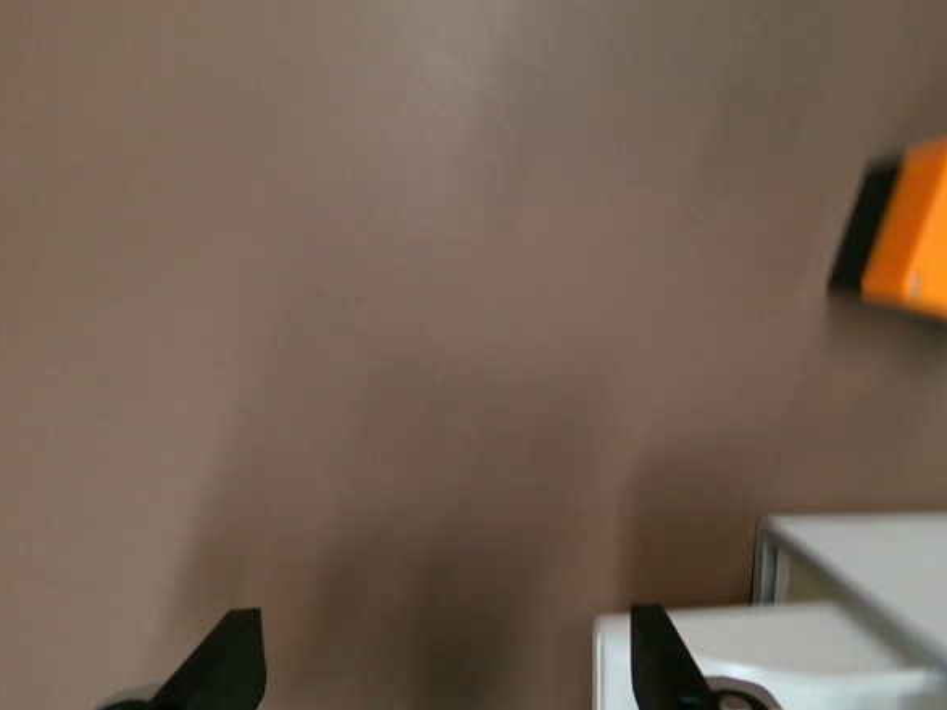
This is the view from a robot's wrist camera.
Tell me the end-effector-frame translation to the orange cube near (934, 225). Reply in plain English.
Using the gripper's own axes, the move from the fingertips to the orange cube near (934, 225) is 0.215 meters right, 0.120 meters up and 0.129 meters forward.

